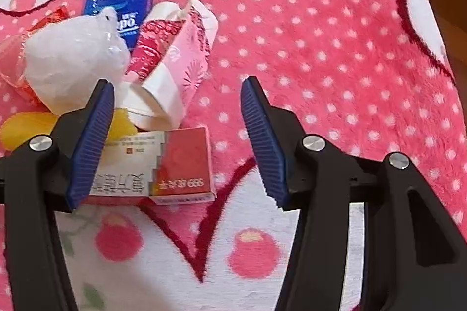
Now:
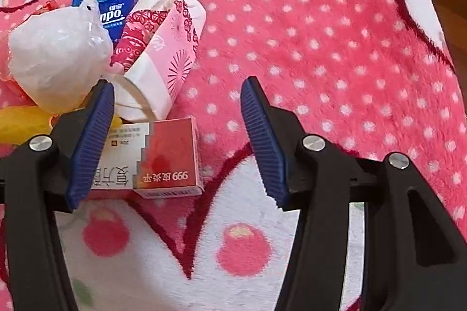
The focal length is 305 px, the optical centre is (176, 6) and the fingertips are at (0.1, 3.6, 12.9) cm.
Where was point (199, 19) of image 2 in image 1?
[212, 30]
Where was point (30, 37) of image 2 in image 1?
[47, 45]
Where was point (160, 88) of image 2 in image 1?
[175, 98]
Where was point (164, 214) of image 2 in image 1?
[177, 220]
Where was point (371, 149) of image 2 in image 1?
[375, 156]
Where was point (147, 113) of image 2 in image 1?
[162, 122]
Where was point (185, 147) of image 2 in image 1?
[199, 155]
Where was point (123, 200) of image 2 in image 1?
[136, 206]
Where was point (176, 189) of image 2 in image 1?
[190, 196]
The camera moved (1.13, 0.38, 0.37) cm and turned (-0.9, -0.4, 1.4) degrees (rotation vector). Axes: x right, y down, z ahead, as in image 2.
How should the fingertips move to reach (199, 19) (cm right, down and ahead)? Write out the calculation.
Match in image 1: (212, 30)
Lens distortion: small
Without the rotation = (212, 30) rotated by (0.9, 0.4, -1.4) degrees = (215, 24)
Parallax in x = 215 - 199 = 16 px
Pixels from centre = 215 - 176 = 39 px
Depth = (focal length · move right - pixels from centre · move ahead) / parallax = (305 · 1.13 - 39 · 0.37) / 16 = (344.65 - 14.43) / 16 = 330.22 / 16 = 20.6 cm
Right of the camera = (x - centre x) · depth / focal length = (199 - 176) · 20.6 / 305 = 1.6 cm
Down from the camera = (y - centre y) · depth / focal length = (19 - 6) · 20.6 / 305 = 0.9 cm
From the fingertips = (right, down, depth) - fingertips = (1.6, 0.9, 20.6) - (0.1, 3.6, 12.9) = (1.5, -2.7, 7.7) cm
Would the fingertips close on that exact spot? no
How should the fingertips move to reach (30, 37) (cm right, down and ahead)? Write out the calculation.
Match in image 1: (47, 45)
Lens distortion: too large to triangulate
Depth ≈ 15.6 cm
Right of the camera ≈ -8.2 cm
Down from the camera ≈ 1.7 cm
From the fingertips = (right, down, depth) - fingertips = (-8.2, 1.7, 15.6) - (0.1, 3.6, 12.9) = (-8.3, -1.9, 2.7) cm
Would the fingertips close on that exact spot? no
